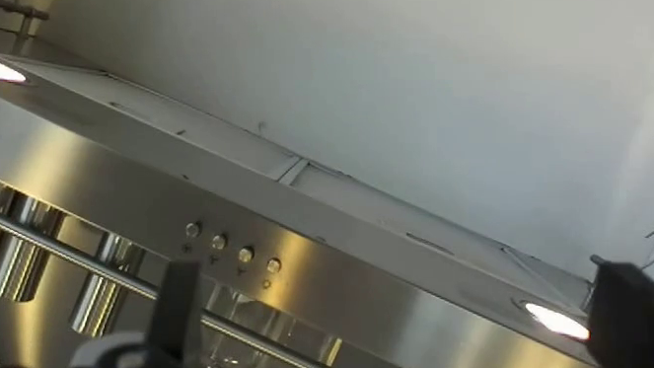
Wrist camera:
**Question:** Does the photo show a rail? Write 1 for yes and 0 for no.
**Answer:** 1

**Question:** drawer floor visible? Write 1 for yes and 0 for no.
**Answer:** 0

